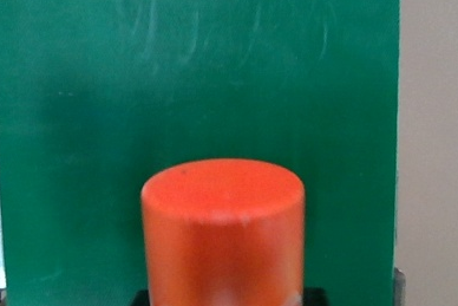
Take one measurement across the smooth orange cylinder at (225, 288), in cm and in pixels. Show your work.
Physical size ≈ 4.5 cm
Edges: (150, 288), (301, 288)
Apparent size = 301 − 150 = 151 px
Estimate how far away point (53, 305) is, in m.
0.161
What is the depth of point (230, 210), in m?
0.123
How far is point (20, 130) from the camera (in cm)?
15.2
